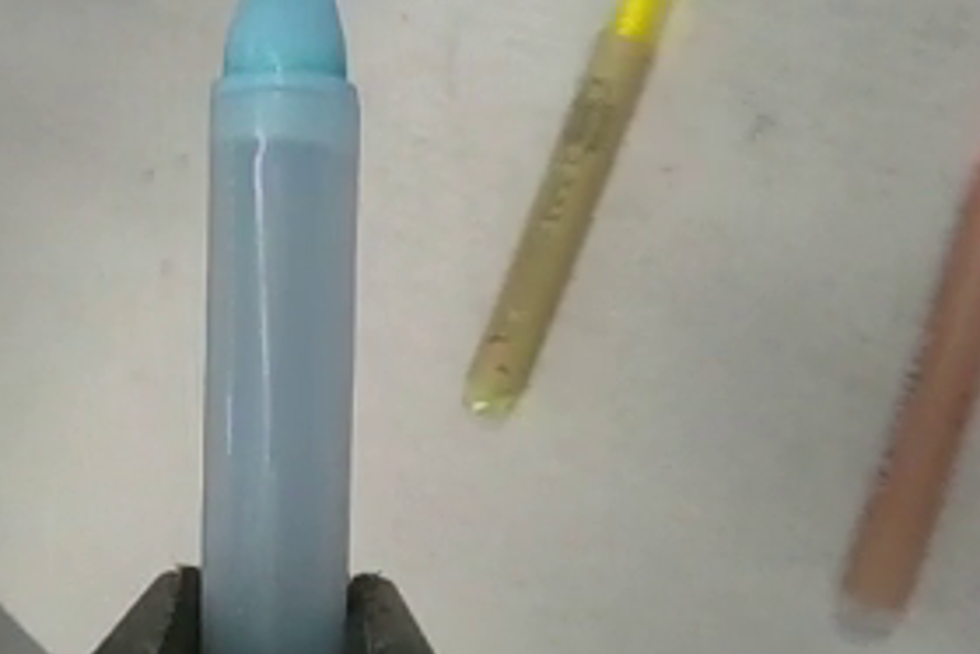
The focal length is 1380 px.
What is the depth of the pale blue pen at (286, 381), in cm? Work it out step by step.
Real span ≈ 1.4 cm
Opposite edges: (208, 379), (352, 383)
Span in pixels = √((352 - 208)² + (383 - 379)²) = 144 px
Distance = focal length · real span / span in pixels = 1380 · 1.4 / 144 = 13.4 cm
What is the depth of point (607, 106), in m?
0.27
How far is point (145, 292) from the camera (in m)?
0.37
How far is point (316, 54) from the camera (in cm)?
13.0
